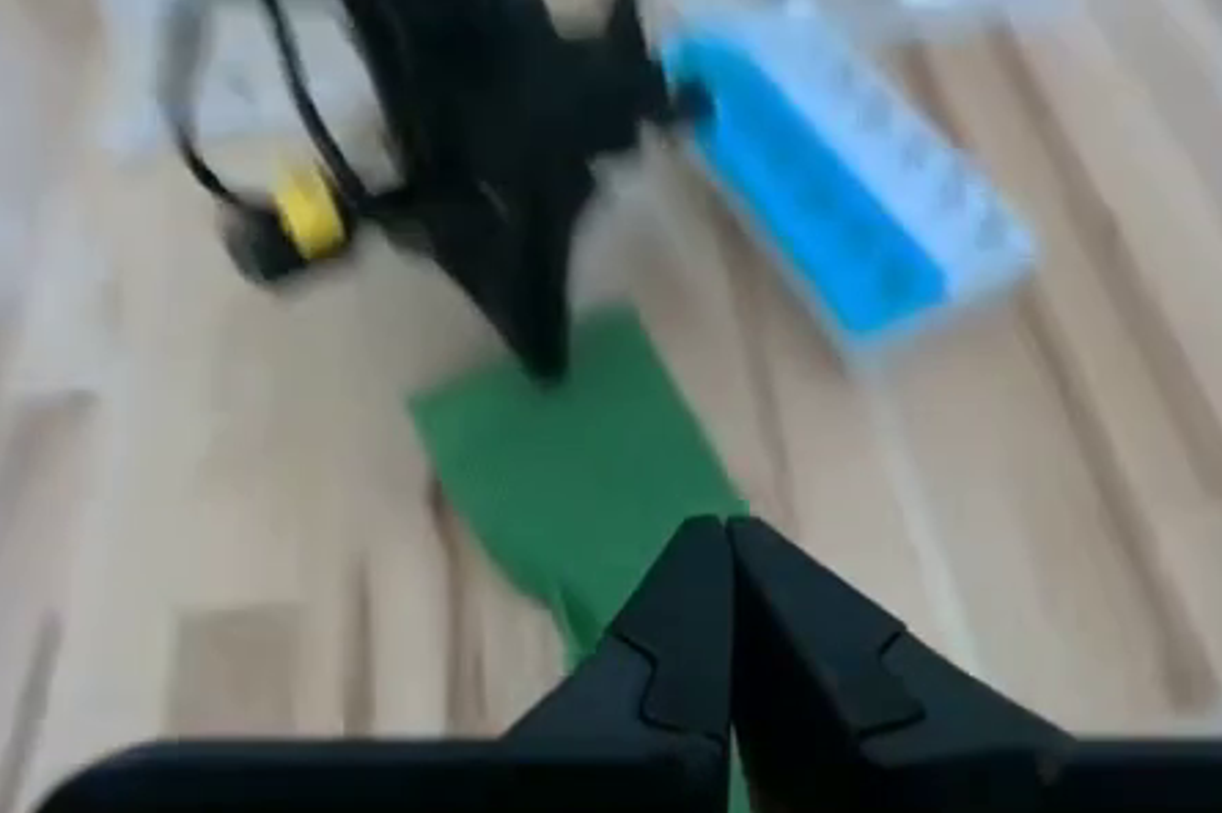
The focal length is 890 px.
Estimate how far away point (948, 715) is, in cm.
6.1
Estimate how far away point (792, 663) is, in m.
0.074
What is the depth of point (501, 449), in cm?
35.0
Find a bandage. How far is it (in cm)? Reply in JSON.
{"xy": [572, 479], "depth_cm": 34.2}
